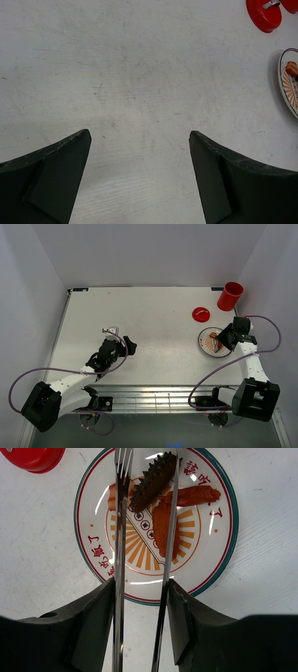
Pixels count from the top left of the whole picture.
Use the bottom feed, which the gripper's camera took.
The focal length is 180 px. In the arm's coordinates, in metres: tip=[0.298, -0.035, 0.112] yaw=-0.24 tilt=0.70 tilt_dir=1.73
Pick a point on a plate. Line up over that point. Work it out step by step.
Plate: pixel (88, 541)
Spot straight below the gripper: (164, 560)
Error right in the image ≈ -0.108 m
Error up in the image ≈ 0.019 m
Image right, in the arm's axes = (cos(yaw), sin(yaw)) = (cos(-0.24), sin(-0.24)) = (0.971, -0.238)
Image up, in the arm's axes = (-sin(yaw), cos(yaw)) = (0.238, 0.971)
Move = error right × image right + error up × image up = -0.108 × (0.971, -0.238) + 0.019 × (0.238, 0.971) = (-0.100, 0.044) m
Target = tip + move = (0.298, -0.035) + (-0.100, 0.044) = (0.198, 0.009) m
Length of the move = √((-0.100)² + 0.044²) = 0.109 m
Lined up before the move (within 0.02 m)? 0.109 ≥ 0.02, so no
